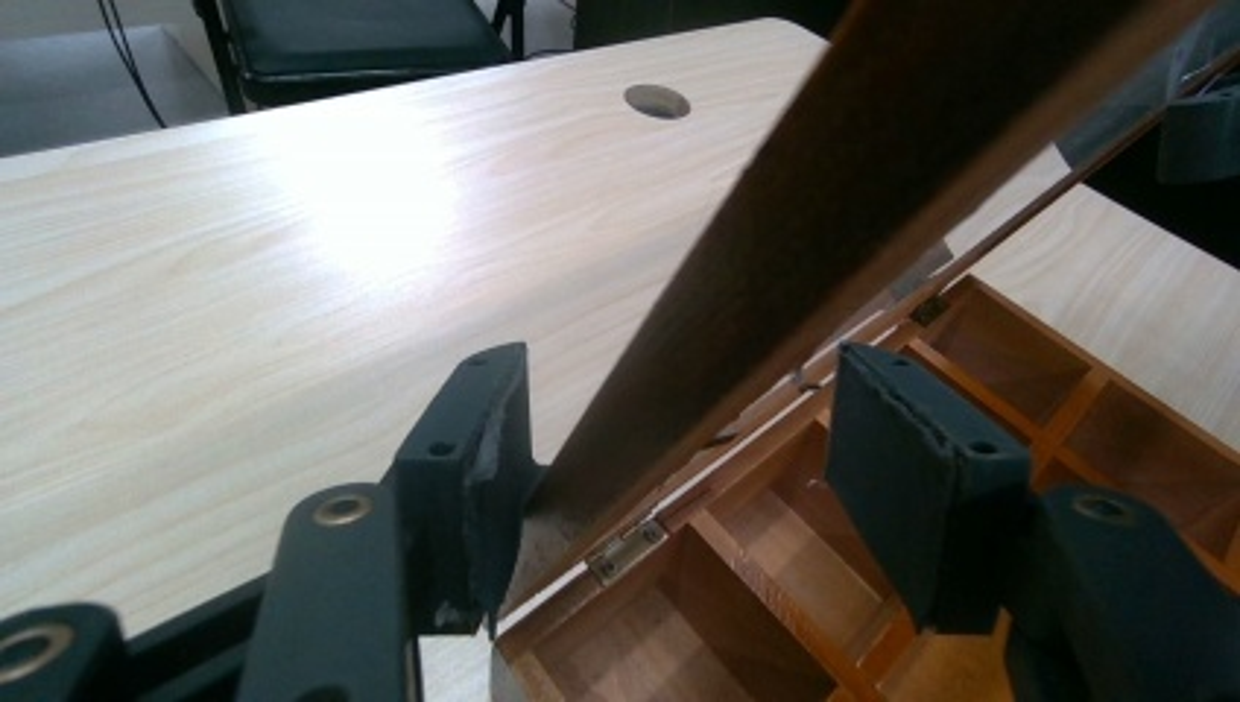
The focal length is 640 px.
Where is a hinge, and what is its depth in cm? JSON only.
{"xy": [636, 545], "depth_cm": 17.4}
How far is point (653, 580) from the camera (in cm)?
21.0
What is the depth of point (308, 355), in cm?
26.2
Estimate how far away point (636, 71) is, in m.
0.49
